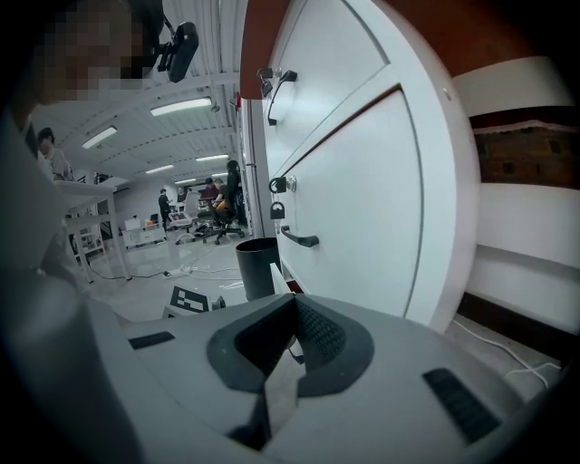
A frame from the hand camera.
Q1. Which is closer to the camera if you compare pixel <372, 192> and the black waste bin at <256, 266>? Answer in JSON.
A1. {"value": "pixel <372, 192>"}

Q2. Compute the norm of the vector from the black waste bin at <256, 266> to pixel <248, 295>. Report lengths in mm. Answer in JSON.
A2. {"value_mm": 185}

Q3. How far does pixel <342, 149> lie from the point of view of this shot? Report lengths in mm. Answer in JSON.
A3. {"value_mm": 88}

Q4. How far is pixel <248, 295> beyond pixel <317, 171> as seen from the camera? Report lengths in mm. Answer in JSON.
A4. {"value_mm": 479}

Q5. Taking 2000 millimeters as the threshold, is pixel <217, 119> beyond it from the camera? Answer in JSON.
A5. {"value": true}

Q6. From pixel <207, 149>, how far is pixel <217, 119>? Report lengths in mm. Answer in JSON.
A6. {"value_mm": 1055}

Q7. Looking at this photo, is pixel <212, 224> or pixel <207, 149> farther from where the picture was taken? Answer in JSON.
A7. {"value": "pixel <207, 149>"}

